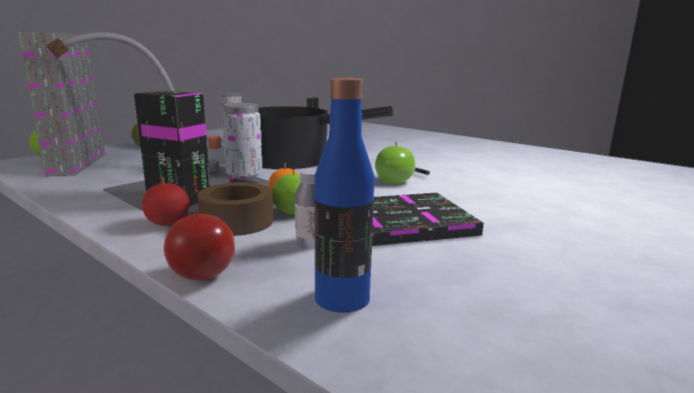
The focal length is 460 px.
Operator: Tell me how far into the scene the bottle near [344, 206] sits, measured from the camera. Measure in centimeters. Roughly is fine.
Robot: 44 centimeters
Operator: What's the camera's distance to the jar near [242, 139] (centimeters)? Roughly is fine.
Robot: 92 centimeters
Operator: Now find how far the spot at [441, 186] is from the jar near [242, 139]. Measure in centimeters. Roughly is fine.
Robot: 41 centimeters
Operator: please estimate depth for the box near [420, 220]
Measure in centimeters. Roughly is fine.
Robot: 68 centimeters
Operator: Using depth, how far is the bottle near [344, 206] from the spot at [84, 266] (centimeters)? Roughly is fine.
Robot: 260 centimeters
Operator: Which is nearest the camera out of the spot at [84, 266] and the spot at [187, 116]?
Robot: the spot at [187, 116]
